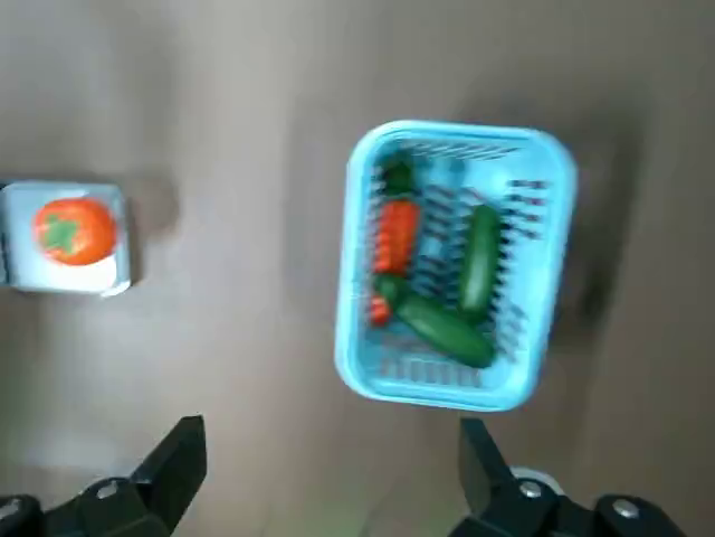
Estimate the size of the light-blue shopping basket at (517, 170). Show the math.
Actual size ≈ 27.1 cm
Edges: (444, 407), (465, 124)
Apparent size = √((465 - 444)² + (407 - 124)²) = 284 px
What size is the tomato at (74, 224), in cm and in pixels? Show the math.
Actual size ≈ 7.7 cm
Edges: (74, 198), (74, 264)
Apparent size = 264 - 198 = 66 px
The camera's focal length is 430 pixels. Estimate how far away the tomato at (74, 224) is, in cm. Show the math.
Distance = focal length · actual size / apparent size = 430 · 7.7 / 66 = 50.2 cm
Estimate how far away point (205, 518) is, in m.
0.688
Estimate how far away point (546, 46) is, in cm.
49.6
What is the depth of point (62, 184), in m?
0.558
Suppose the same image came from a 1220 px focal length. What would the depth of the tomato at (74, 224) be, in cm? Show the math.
Distance = focal length · actual size / apparent size = 1220 · 7.7 / 66 = 142.3 cm
